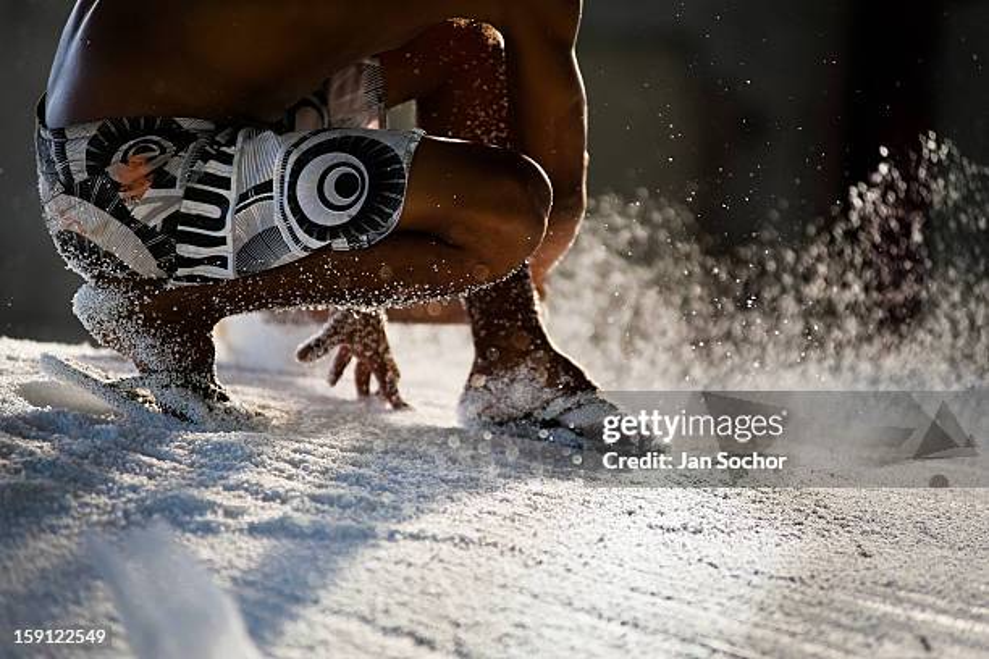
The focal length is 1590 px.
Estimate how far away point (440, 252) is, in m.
1.850
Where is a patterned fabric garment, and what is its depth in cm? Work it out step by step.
Position in the image: (227, 188)
Endpoints: (46, 210), (411, 159)
Size in the image = sqrt((411 - 46)^2 + (210 - 159)^2) = 369 px
Actual size ≈ 42.0 cm
Distance = focal length * actual size / size in the image = 1590 * 42.0 / 369 = 181.0 cm
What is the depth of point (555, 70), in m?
2.009
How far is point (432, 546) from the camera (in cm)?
144.2
